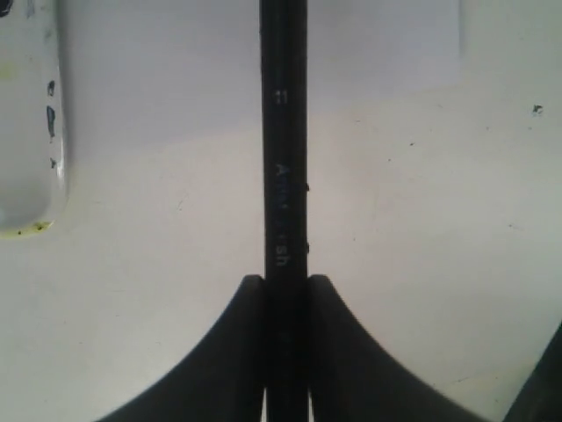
more distant: point <75, 98> or point <351, 258>: Point <351, 258>.
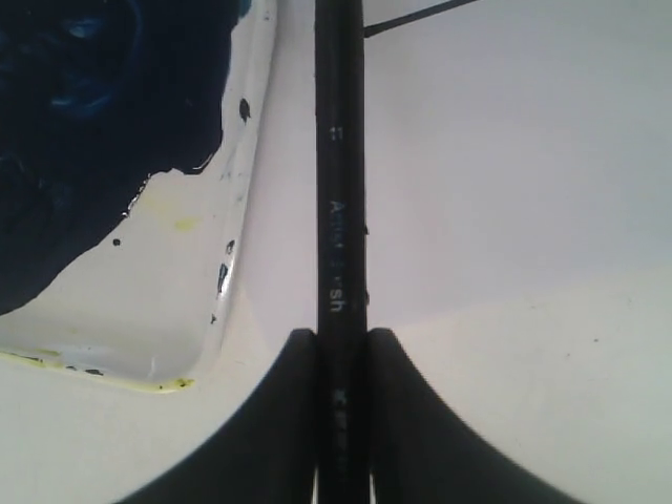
more distant: point <361, 309> or point <564, 122>: Point <564, 122>.
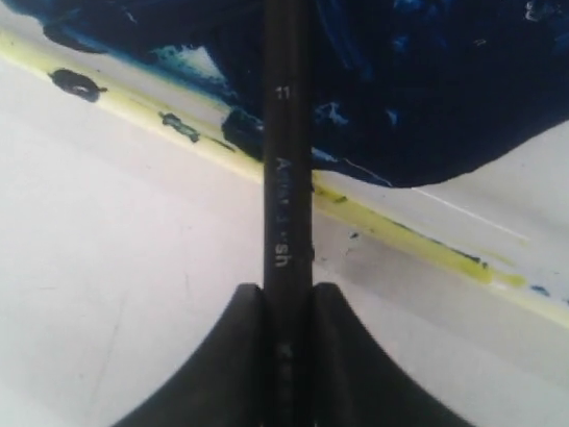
more distant: point <167, 203> or point <310, 377>: Point <167, 203>.
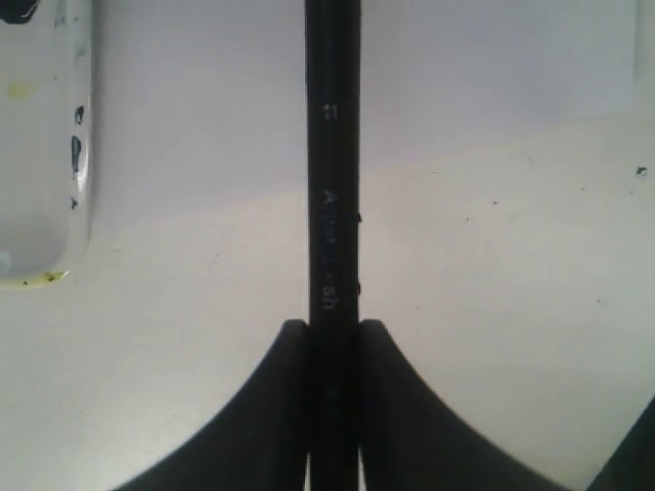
more distant: point <636, 60> or point <601, 256>: Point <601, 256>.
